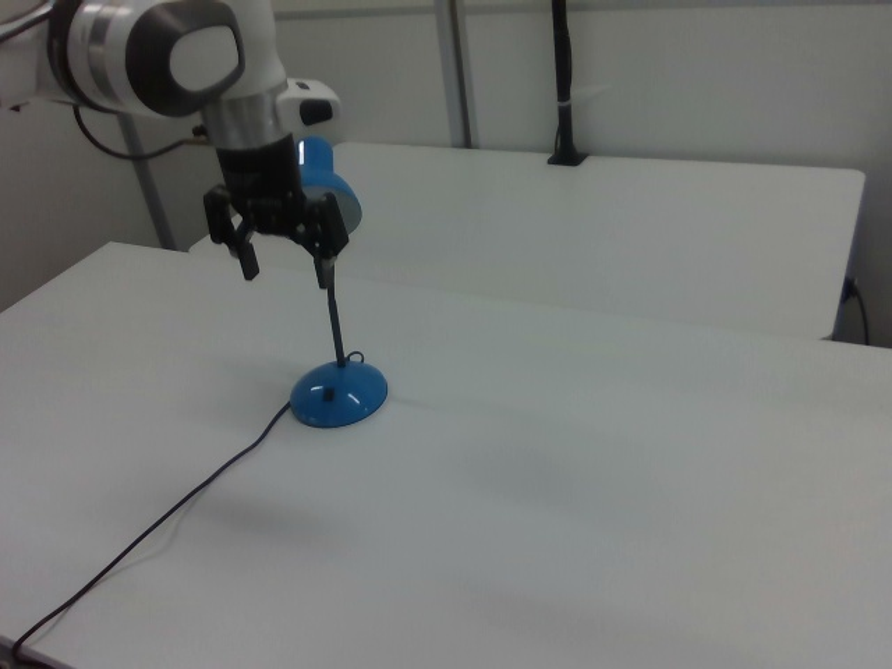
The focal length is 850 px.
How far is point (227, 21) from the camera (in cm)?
70.4
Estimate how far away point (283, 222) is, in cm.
85.3
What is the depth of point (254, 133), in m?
0.783
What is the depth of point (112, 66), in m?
0.669
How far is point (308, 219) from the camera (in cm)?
88.0
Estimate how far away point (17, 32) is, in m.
0.692
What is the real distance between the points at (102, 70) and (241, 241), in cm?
25.4
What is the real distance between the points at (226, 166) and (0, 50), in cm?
21.2
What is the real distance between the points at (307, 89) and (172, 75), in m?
0.168
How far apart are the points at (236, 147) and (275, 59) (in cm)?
8.8
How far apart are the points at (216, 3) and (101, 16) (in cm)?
9.2
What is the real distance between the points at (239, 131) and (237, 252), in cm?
17.1
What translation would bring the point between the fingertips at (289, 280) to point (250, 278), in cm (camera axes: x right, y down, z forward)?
-4.4, -0.3, 0.5
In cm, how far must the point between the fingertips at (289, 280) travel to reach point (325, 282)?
5.1
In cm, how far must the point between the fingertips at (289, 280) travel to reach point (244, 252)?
5.6
